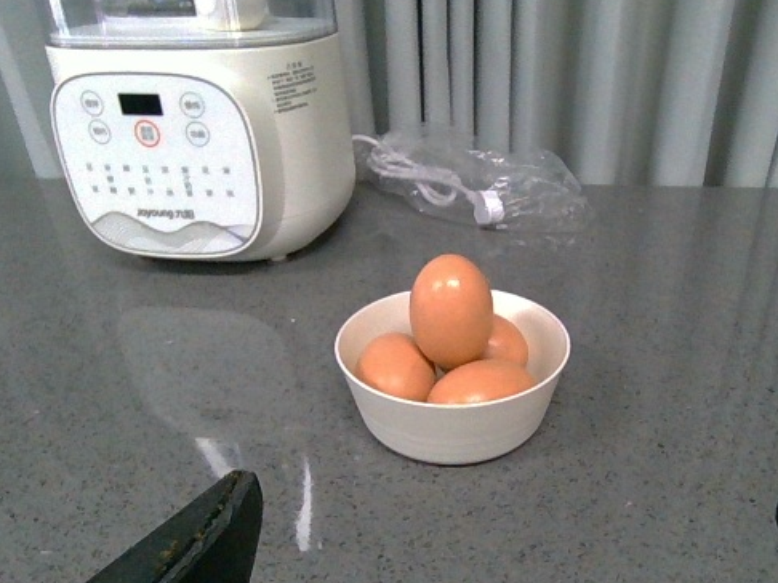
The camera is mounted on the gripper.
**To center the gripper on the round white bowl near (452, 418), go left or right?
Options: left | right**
left

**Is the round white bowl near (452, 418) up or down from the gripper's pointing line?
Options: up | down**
down

